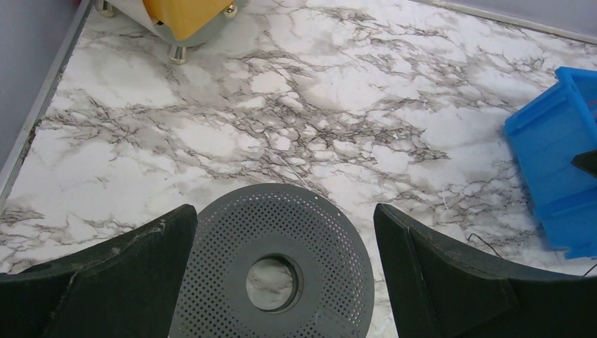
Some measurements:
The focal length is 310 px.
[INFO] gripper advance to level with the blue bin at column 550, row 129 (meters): 0.225
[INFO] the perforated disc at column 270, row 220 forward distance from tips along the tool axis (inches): 3.2
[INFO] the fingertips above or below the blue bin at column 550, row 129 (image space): below
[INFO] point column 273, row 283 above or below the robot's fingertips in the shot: below
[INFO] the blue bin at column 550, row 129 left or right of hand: right
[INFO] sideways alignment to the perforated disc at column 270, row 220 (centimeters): 2.3 to the left
